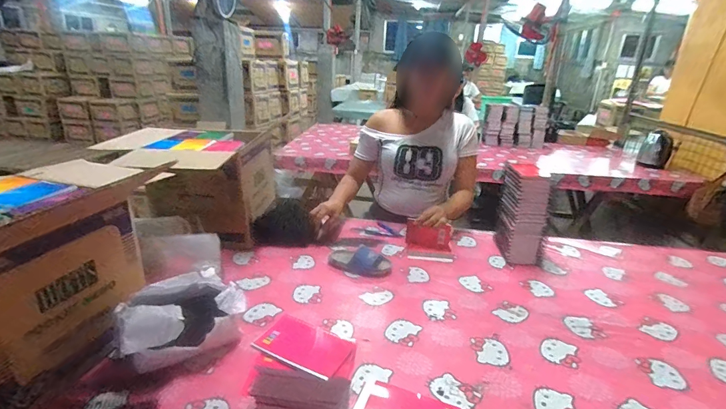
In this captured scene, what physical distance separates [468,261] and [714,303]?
0.621 m

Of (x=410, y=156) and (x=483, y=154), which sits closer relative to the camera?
(x=410, y=156)

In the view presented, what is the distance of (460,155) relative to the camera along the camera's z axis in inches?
53.27

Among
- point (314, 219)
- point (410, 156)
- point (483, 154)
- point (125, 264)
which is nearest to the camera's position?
point (125, 264)

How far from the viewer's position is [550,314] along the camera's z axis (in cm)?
91.0

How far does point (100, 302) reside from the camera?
69.0cm

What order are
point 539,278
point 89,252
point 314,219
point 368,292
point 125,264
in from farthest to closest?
point 314,219, point 539,278, point 368,292, point 125,264, point 89,252

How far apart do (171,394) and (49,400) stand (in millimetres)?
183

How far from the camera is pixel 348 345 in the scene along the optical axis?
0.566m

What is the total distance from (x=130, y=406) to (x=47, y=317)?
0.193 metres

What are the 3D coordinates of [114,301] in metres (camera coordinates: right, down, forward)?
(-0.464, 0.181, 0.716)

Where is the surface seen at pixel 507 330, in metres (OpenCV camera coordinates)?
(0.322, 0.280, 0.854)

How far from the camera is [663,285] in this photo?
1072 millimetres

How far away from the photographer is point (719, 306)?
3.200 feet

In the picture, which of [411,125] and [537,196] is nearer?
[537,196]

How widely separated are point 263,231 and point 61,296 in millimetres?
594

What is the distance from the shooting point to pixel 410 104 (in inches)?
55.70

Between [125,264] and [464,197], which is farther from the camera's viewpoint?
[464,197]

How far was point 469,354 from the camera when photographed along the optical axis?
0.770 meters

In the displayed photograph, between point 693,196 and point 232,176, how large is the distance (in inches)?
96.61

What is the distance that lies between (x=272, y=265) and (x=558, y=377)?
747 mm

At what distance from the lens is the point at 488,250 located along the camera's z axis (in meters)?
1.237

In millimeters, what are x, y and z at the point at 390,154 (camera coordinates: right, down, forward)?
(97, -176, 1339)
